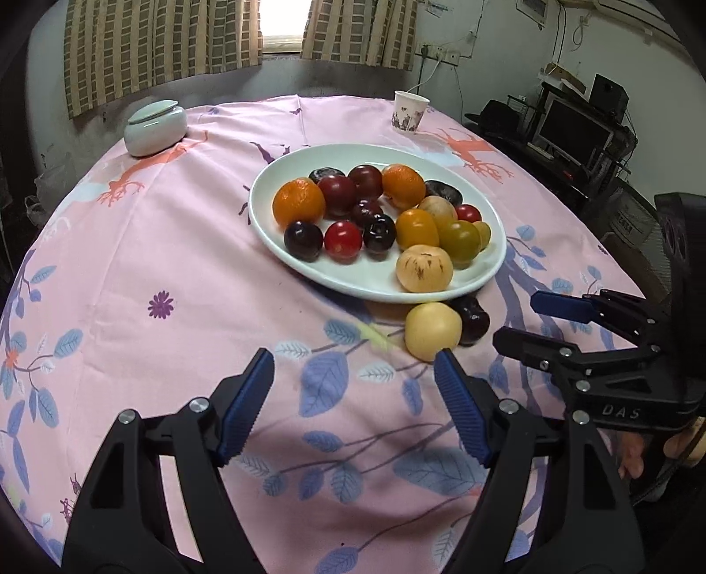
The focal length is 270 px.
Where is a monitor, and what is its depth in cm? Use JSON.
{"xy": [557, 132], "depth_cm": 101.9}
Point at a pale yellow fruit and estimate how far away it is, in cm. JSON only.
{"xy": [432, 326], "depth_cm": 16.1}
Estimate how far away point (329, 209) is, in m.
0.244
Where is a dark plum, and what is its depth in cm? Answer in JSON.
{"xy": [302, 236], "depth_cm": 20.1}
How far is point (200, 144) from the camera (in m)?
0.379
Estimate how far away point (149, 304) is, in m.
0.175
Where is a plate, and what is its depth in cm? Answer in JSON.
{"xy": [369, 277], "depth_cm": 21.4}
